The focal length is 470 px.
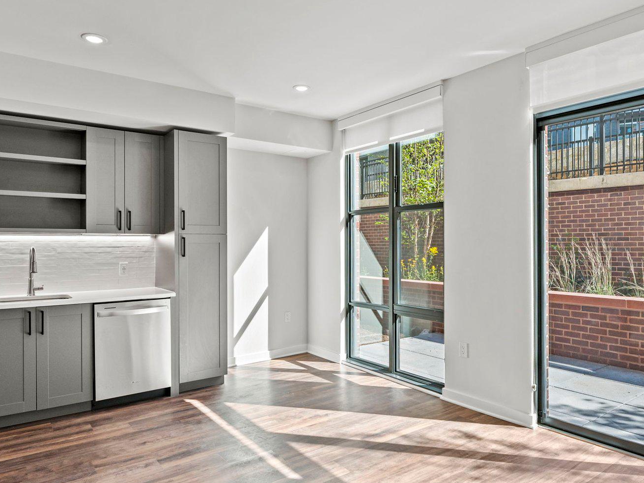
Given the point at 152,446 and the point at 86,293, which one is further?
the point at 86,293

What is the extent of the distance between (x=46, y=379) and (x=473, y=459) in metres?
3.19

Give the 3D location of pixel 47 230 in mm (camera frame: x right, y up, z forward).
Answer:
(-2268, 88, 3899)

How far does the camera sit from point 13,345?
3.51 m

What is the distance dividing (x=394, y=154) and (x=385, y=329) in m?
1.85

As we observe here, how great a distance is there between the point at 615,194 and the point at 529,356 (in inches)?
50.5

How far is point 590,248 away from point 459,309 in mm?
1124

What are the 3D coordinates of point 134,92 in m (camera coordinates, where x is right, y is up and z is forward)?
(-1.58, 1.26, 3.98)

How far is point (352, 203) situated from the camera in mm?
5339

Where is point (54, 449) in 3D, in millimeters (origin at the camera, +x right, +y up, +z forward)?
(-1787, -1390, 3119)

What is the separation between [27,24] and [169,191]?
1.65 m

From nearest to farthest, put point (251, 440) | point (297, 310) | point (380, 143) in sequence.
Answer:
point (251, 440)
point (380, 143)
point (297, 310)

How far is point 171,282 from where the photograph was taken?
4.31m

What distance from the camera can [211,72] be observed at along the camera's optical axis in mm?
3918

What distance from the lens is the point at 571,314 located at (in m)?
3.32

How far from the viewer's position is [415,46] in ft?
11.1

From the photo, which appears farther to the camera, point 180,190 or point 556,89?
point 180,190

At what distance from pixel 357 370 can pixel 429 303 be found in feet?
3.79

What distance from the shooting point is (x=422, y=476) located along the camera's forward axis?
8.87 feet

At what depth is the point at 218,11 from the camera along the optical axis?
289 centimetres

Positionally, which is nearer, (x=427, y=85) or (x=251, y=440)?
(x=251, y=440)

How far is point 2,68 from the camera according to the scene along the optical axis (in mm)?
3475

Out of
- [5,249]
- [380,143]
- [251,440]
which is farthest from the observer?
[380,143]
